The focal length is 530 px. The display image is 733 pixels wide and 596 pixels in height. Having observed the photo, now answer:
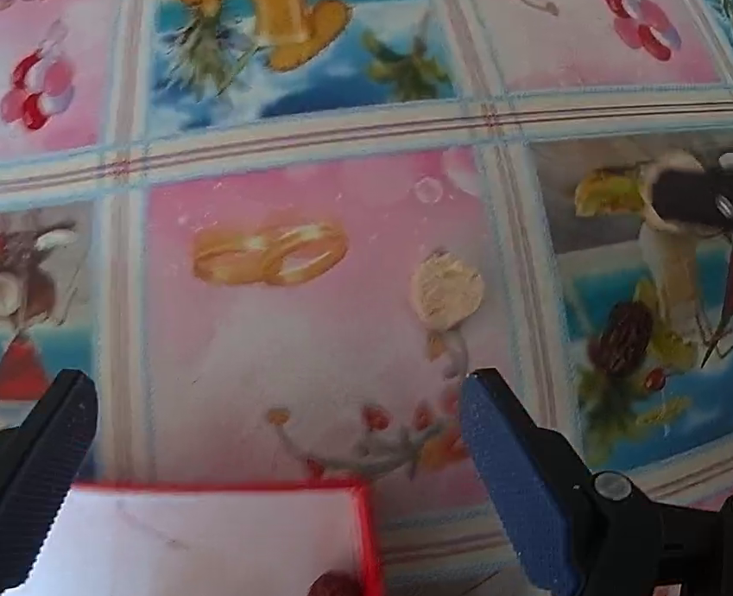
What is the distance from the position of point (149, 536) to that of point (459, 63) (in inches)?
8.31

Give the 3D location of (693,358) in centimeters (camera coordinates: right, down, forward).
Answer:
(12.8, 2.7, 17.8)

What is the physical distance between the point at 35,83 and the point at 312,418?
0.623 feet

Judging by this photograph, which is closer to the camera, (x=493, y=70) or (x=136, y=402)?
(x=136, y=402)

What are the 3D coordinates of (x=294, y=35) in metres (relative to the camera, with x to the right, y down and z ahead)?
(-0.027, -0.109, 0.201)

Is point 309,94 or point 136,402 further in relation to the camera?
point 309,94

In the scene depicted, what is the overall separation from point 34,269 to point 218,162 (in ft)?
0.275

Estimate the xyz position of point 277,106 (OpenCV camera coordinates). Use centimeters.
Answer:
(-3.3, -7.3, 19.3)

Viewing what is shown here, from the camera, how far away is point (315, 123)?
19.2cm

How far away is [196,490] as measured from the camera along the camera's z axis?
158 mm

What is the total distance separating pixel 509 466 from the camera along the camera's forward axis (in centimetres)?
9.2

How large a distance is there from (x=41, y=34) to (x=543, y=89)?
0.234m

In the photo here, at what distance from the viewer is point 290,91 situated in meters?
0.195

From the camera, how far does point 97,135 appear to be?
18.8 centimetres

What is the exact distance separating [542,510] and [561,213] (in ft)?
0.435

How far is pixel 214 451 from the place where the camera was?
167mm

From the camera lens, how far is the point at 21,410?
0.164m

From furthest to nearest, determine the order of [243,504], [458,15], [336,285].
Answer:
[458,15] → [336,285] → [243,504]

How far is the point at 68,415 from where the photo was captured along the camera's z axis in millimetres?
90

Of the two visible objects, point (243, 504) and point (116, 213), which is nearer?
point (243, 504)

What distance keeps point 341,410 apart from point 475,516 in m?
0.059

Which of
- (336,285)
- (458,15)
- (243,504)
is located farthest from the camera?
(458,15)

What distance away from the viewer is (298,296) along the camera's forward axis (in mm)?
178
